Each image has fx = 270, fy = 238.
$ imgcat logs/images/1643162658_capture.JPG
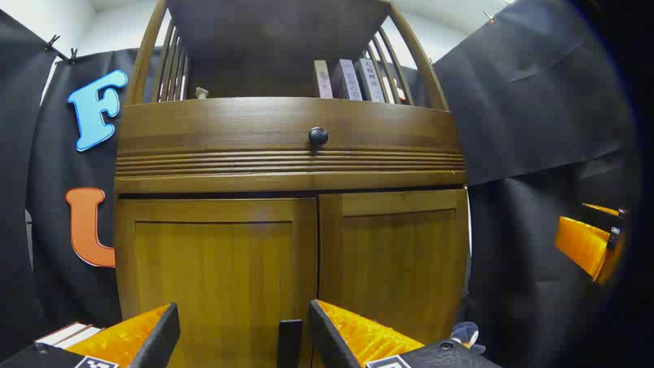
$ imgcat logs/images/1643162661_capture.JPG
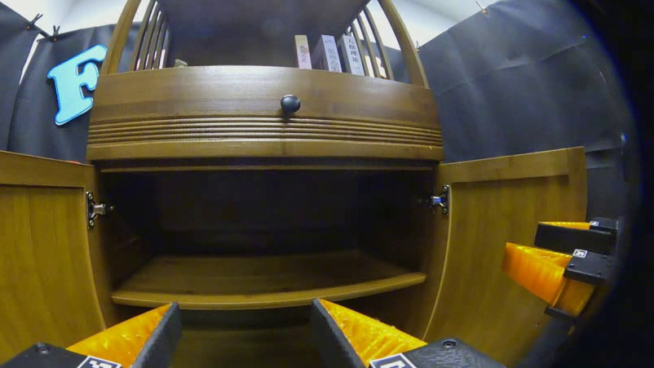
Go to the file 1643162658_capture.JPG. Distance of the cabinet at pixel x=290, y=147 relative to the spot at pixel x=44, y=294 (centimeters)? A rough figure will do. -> 97
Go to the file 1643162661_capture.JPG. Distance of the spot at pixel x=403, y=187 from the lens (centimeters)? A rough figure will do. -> 52
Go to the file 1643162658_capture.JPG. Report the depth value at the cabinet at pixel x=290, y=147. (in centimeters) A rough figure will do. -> 34
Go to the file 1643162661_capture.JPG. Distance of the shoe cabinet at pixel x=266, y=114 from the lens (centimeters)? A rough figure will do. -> 32
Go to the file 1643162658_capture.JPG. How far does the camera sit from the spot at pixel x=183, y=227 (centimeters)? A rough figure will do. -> 28
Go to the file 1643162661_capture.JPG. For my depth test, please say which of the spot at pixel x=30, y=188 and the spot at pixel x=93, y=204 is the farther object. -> spot at pixel x=93, y=204
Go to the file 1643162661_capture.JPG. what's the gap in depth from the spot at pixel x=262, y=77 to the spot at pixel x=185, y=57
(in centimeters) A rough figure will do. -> 28
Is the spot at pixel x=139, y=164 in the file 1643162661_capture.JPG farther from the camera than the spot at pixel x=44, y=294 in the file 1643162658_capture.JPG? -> No
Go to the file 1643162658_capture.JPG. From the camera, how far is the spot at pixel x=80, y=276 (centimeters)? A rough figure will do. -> 48
